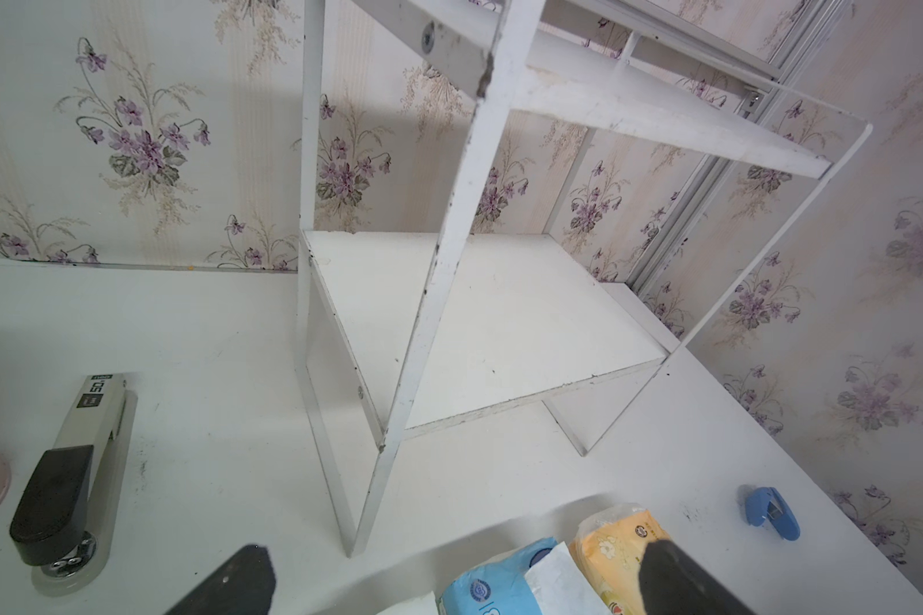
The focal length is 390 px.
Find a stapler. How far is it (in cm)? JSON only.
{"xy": [61, 526], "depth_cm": 23.1}
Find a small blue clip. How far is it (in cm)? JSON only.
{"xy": [764, 505], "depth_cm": 47.2}
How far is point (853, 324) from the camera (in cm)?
59.1
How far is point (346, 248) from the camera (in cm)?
32.5
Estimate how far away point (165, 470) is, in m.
0.320
